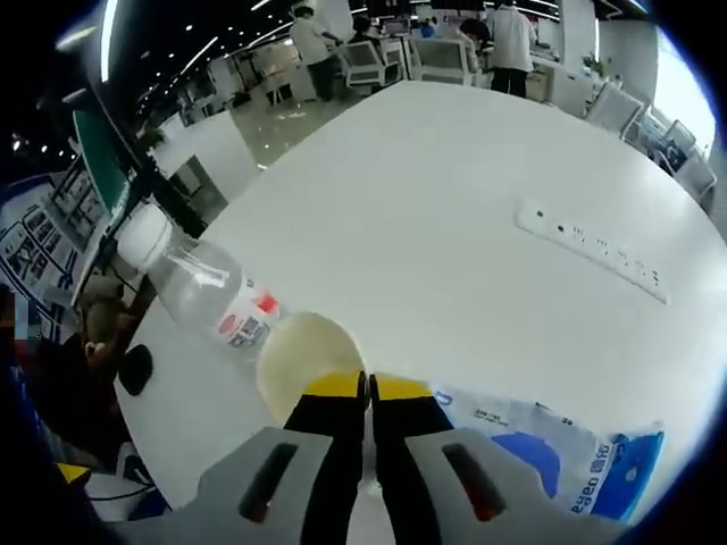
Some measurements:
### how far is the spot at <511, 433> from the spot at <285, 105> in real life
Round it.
approximately 473 centimetres

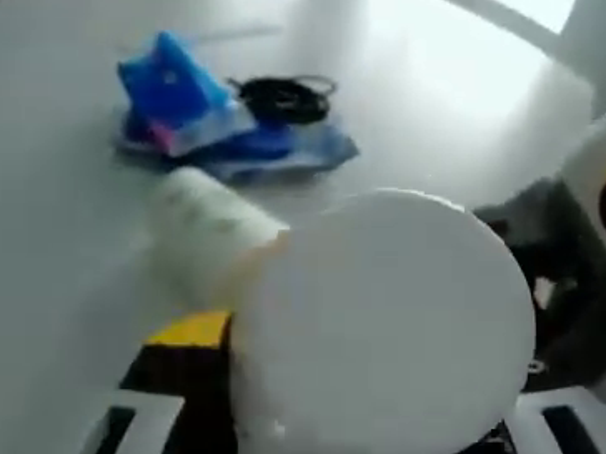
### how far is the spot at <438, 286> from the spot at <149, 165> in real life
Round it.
approximately 27 centimetres

